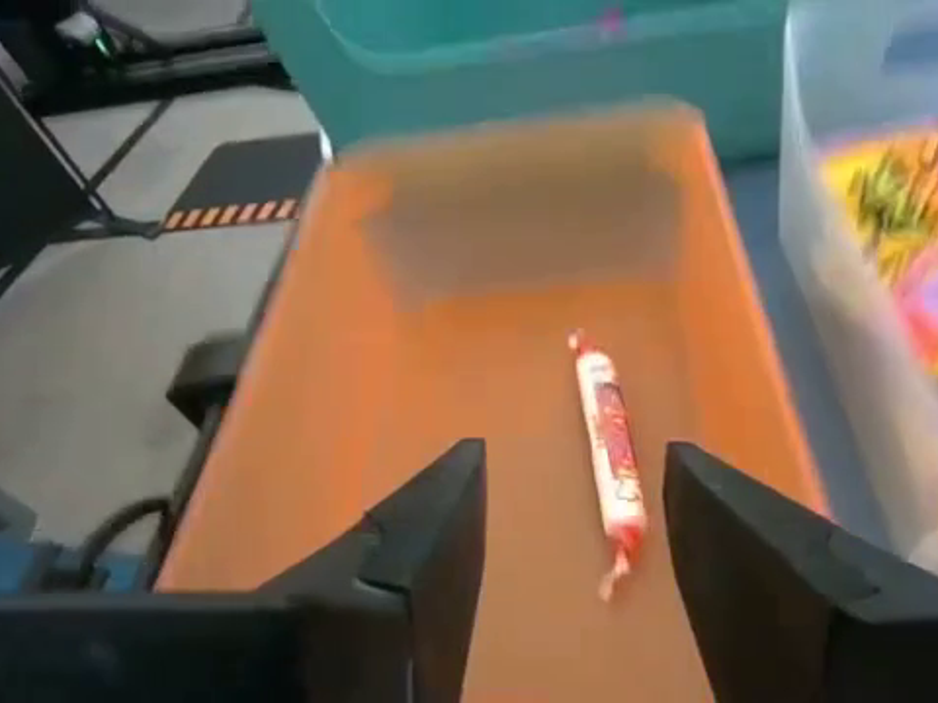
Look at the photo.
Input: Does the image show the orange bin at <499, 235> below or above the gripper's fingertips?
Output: In the image, the orange bin at <499, 235> is above the gripper's fingertips.
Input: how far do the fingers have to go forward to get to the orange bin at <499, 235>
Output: Close to 14.3 centimeters.
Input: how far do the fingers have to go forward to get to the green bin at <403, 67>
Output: Close to 16.8 centimeters.
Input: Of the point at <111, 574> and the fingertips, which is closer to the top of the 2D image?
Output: The fingertips are nearer the top of the 2D image than the point at <111, 574>.
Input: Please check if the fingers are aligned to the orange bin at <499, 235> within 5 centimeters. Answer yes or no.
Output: Yes.
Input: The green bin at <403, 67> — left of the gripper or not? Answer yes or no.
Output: Yes.
